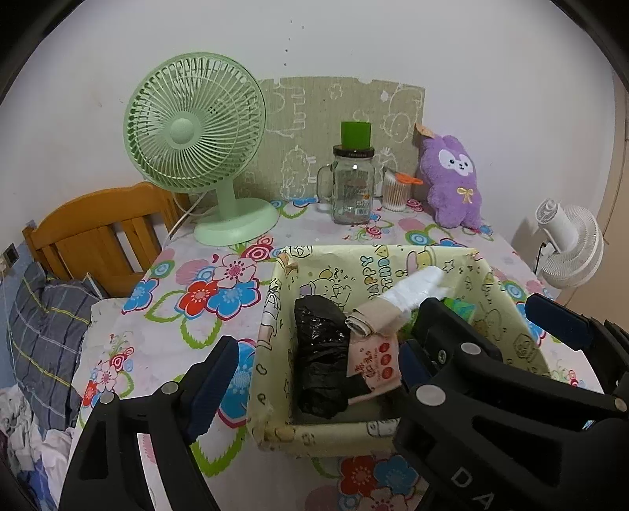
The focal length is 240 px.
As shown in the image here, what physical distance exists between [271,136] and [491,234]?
53.2 centimetres

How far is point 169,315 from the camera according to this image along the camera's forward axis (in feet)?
0.917

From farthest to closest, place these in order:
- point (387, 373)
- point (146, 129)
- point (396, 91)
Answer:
point (396, 91) → point (146, 129) → point (387, 373)

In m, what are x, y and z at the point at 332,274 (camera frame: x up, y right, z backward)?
(0.000, 0.014, -0.221)

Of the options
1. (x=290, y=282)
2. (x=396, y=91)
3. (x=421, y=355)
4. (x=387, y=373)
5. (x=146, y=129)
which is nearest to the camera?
(x=421, y=355)

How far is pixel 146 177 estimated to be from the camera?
0.287 meters

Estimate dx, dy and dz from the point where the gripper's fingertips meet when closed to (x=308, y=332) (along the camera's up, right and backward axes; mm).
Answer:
(-12, -7, -62)

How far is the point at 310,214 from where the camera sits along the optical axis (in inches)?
19.06

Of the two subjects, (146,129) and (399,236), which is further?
(399,236)

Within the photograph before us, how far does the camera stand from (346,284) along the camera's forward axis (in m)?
0.226

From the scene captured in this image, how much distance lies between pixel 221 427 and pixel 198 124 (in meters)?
0.341

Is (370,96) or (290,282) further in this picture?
(370,96)

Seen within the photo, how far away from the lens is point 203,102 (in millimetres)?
221

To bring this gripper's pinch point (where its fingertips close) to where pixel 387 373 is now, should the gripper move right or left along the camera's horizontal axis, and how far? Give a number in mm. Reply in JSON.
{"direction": "right", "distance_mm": 46}

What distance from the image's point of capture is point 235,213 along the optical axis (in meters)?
0.439

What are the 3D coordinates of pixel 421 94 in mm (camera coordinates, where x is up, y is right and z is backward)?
(402, 233, -394)

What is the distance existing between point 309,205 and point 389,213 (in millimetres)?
175

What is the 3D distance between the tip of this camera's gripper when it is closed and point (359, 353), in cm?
6.0

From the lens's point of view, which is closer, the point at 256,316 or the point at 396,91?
the point at 256,316

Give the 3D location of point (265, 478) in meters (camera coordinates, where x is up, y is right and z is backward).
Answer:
(-0.167, -0.043, -0.142)

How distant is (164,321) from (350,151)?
1.249 feet

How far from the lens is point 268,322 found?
14.9 cm

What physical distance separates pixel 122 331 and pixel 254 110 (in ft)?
1.159

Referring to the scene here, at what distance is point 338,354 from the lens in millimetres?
182

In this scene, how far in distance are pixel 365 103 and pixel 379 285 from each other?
16.69 inches

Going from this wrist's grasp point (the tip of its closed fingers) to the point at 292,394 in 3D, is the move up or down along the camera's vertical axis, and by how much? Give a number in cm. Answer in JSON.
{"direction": "down", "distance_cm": 5.2}

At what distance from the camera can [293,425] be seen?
101 millimetres
